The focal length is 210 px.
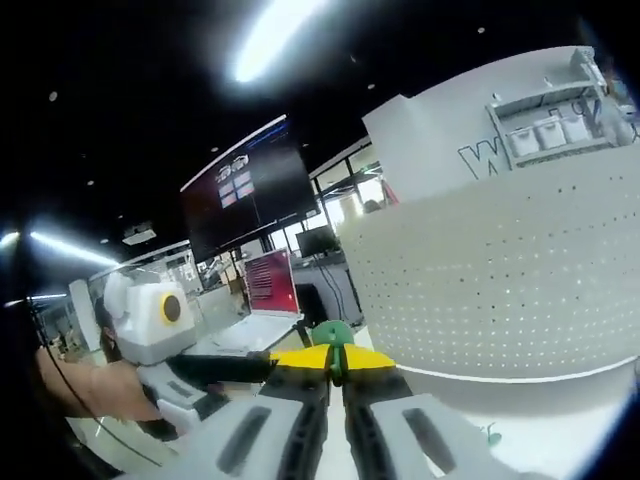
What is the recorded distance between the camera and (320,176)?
493.0 centimetres

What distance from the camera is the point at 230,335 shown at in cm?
70.6

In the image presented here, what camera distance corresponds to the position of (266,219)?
0.650 metres

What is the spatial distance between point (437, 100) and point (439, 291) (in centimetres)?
289.6

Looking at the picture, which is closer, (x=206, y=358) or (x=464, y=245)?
(x=206, y=358)

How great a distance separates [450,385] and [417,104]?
3078mm

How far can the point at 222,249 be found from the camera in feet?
2.391

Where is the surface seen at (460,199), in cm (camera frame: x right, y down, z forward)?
(18.0, -6.5, 25.6)

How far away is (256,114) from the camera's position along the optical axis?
6.950ft

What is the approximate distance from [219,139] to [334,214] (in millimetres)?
3093

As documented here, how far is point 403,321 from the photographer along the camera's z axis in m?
0.394

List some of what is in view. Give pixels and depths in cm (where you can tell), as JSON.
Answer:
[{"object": "green hook assembly", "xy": [333, 334]}, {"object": "curved white plate", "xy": [500, 280], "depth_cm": 23.6}]

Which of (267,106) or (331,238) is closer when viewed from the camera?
(267,106)

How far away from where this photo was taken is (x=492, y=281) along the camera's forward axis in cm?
24.6

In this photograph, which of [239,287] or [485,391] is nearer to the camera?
[485,391]

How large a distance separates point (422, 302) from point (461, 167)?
100.53 inches

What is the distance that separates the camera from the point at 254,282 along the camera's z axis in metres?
0.861

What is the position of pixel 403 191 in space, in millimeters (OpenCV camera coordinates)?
(954, -735, 2695)
